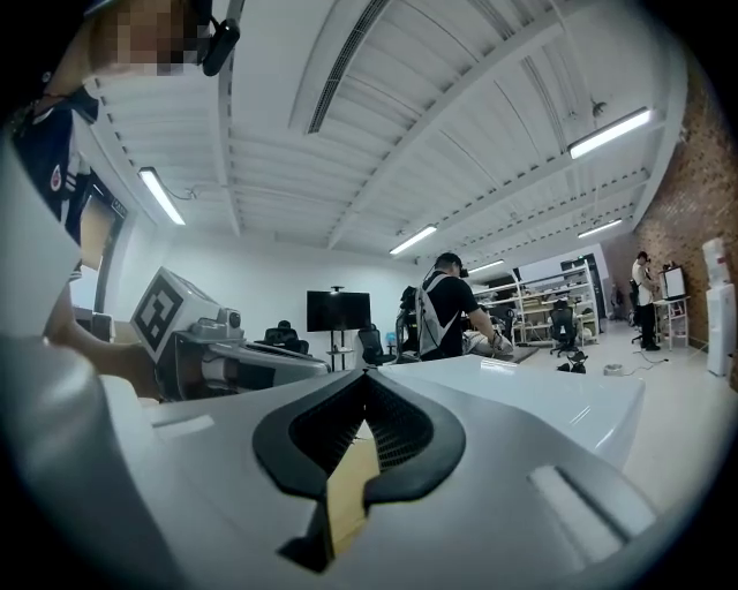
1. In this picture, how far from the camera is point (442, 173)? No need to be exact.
2.1 m.
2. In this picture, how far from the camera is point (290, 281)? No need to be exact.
3.3 m.
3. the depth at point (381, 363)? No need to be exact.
3.3 m.
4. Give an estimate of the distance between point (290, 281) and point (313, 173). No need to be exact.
2.1 m.
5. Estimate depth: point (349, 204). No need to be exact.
2.7 m.
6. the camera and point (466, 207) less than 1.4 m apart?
No.
